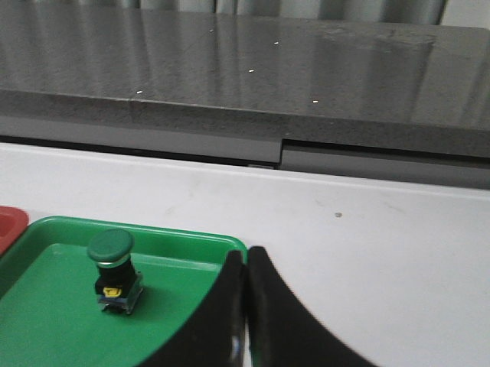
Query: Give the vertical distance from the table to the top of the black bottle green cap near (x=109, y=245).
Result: 0.080 metres
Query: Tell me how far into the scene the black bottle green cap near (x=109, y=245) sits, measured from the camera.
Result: 0.324 metres
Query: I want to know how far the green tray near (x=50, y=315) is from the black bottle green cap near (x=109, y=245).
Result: 0.101 metres
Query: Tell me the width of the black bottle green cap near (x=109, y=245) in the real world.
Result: 0.037 metres
